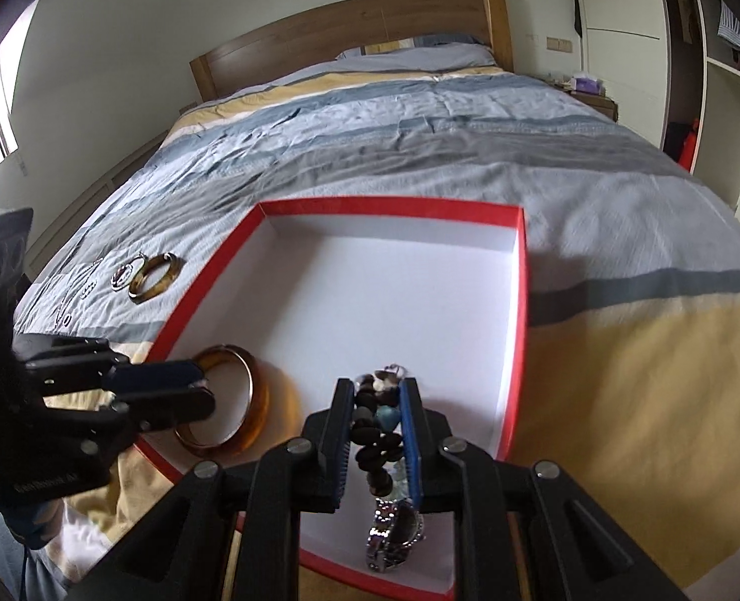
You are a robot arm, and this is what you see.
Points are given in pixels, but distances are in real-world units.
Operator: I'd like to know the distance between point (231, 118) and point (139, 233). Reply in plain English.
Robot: 100 centimeters
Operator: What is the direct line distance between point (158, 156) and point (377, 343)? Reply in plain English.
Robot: Around 147 centimeters.
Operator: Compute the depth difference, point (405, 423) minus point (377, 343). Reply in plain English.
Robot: Something like -8 centimeters.
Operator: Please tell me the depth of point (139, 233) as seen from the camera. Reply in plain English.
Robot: 41 centimeters or so.
